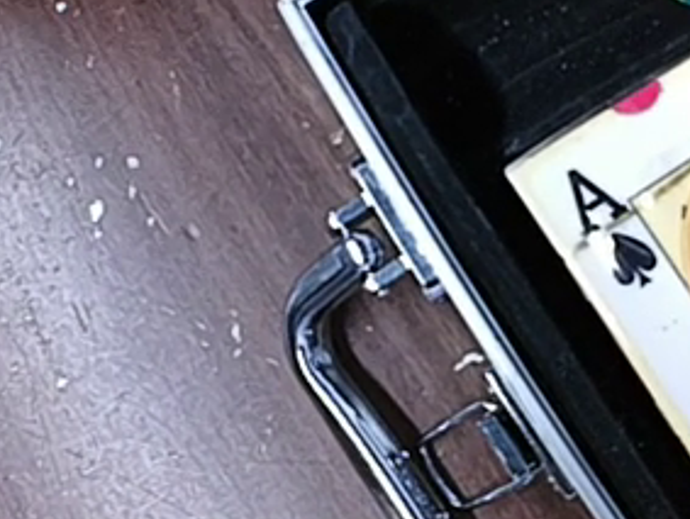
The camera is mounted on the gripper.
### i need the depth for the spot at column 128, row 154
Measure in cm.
20.9

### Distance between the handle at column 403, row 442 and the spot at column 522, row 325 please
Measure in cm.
5.2

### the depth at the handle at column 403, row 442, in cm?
18.5

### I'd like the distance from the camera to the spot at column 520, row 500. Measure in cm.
17.8

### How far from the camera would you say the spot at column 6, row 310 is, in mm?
211

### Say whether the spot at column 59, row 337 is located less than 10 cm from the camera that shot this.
No

